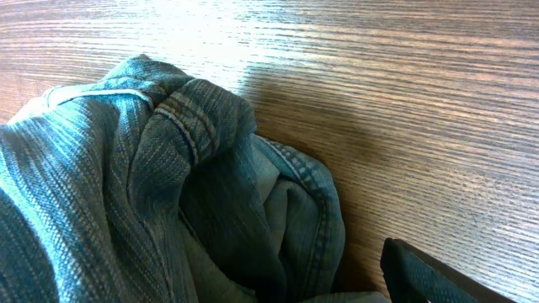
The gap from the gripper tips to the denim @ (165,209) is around 4 centimeters.
